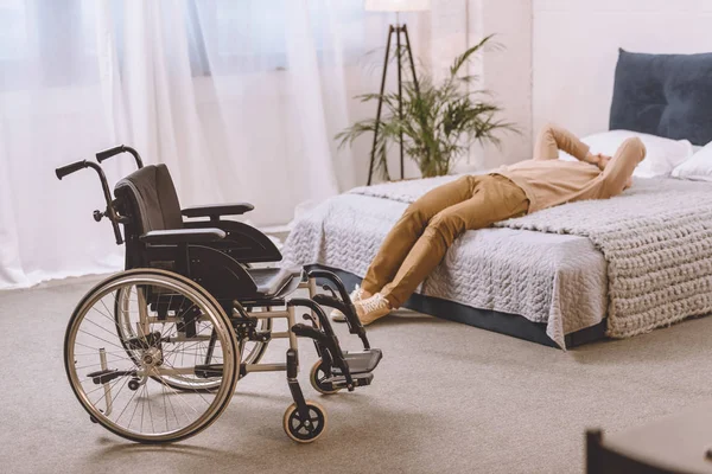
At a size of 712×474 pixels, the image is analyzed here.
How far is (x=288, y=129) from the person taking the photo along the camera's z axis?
5.29 meters

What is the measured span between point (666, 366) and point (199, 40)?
3091 mm

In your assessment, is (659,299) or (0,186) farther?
(0,186)

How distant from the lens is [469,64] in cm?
538

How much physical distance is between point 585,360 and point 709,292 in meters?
0.67

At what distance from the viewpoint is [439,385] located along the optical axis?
2871 mm

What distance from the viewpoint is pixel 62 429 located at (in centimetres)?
270

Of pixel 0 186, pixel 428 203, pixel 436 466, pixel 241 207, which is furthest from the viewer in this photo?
pixel 0 186

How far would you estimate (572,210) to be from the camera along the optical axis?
351cm

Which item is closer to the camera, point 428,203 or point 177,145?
point 428,203

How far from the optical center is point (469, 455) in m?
2.38

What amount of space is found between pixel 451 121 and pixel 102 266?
1899mm

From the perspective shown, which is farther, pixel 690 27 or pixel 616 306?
pixel 690 27

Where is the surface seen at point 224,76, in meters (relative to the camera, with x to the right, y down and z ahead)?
(-0.69, -0.85, 5.09)

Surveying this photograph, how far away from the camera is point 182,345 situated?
3277 millimetres

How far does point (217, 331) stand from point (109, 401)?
0.53 metres

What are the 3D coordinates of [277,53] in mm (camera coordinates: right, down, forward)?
(-427, -993, 5227)

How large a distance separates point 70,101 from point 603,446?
381 cm

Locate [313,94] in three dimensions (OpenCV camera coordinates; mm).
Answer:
(-228, -774, 5223)

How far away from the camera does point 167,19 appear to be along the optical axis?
15.9ft

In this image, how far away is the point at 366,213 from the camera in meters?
3.89

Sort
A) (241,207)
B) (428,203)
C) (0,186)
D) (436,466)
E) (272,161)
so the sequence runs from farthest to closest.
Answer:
(272,161) > (0,186) > (428,203) > (241,207) > (436,466)

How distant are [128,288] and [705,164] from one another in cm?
245
